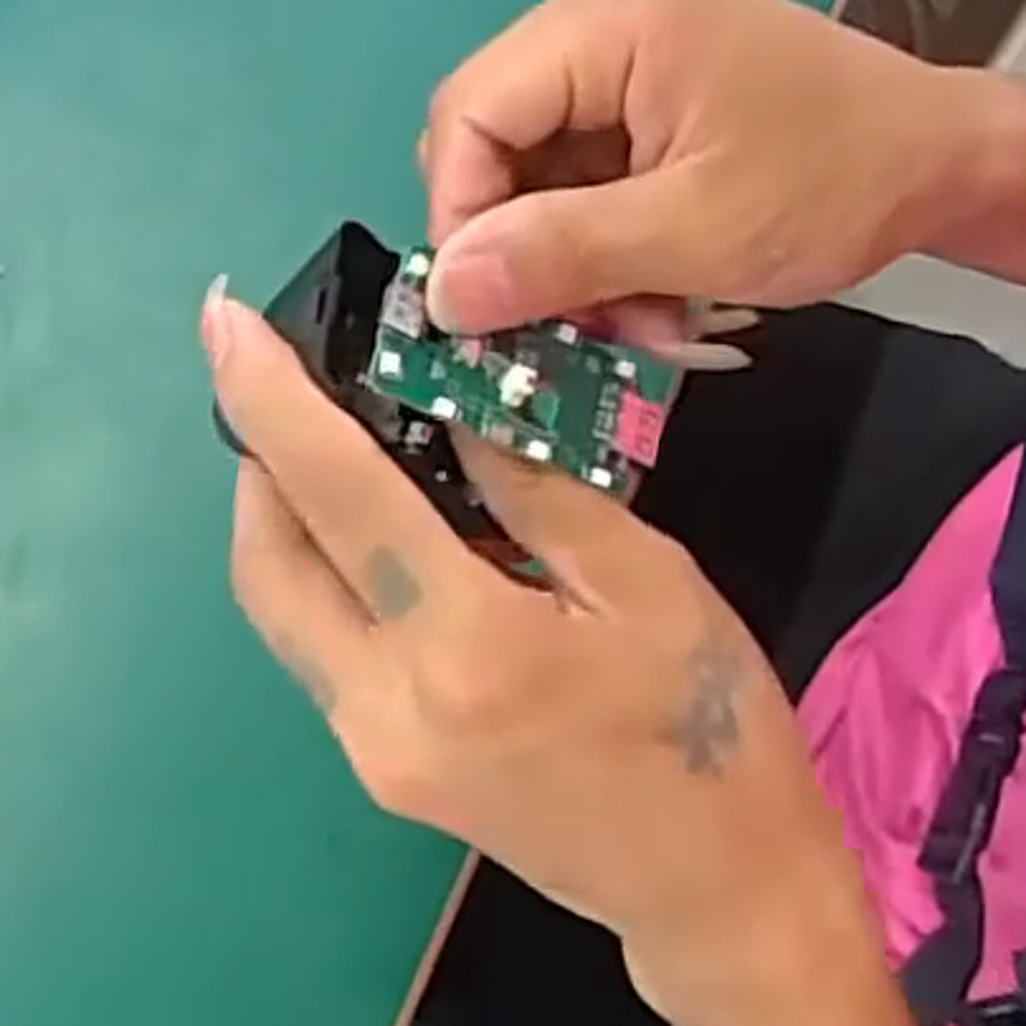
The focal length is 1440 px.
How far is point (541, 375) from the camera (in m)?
0.278
